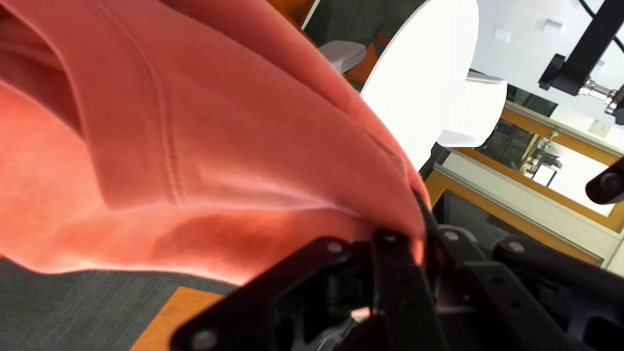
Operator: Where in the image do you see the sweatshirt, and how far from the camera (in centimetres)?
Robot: (192, 121), 14.3 centimetres
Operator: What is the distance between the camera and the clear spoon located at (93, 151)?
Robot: Clear spoon not found
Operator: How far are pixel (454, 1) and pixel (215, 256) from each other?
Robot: 127.8 centimetres
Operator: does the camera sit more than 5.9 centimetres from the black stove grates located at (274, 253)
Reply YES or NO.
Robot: Not found
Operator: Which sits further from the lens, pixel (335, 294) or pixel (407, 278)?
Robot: Pixel (335, 294)
